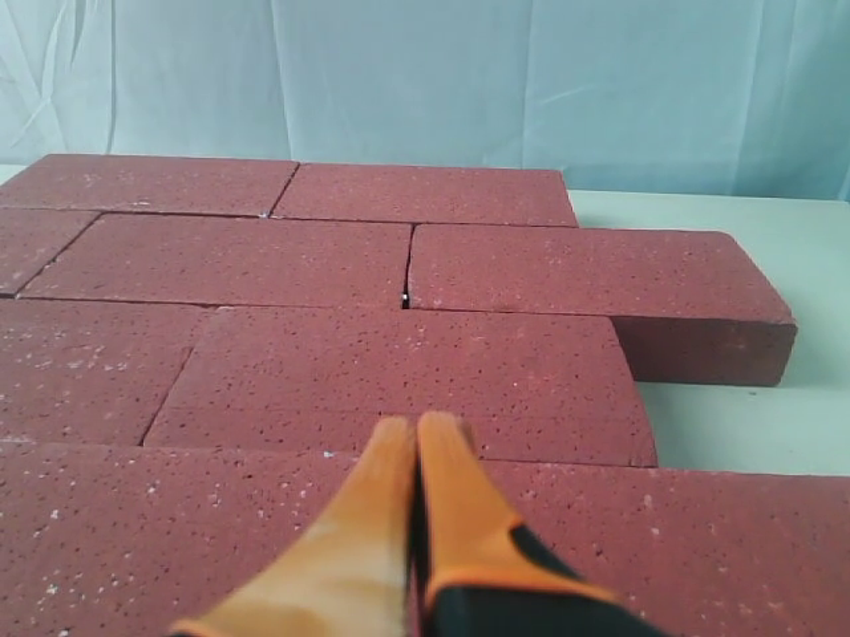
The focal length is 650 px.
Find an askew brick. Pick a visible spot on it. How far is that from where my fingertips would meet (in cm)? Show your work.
Where the fingertips would meet: at (419, 465), depth ≈ 12.0 cm
Askew brick: at (294, 378), depth ≈ 34.1 cm
Ahead = object depth - fingertip depth = 34.1 - 12.0 = 22.1 cm
Right of the fingertips ≈ -6.6 cm
Down from the fingertips ≈ 1.4 cm
Total distance = √(ahead² + right² + down²) = √(22.1² + (-6.6)² + 1.4²) = 23.1 cm
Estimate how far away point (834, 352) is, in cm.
44.6
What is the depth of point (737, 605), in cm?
23.7
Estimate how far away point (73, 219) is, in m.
0.496
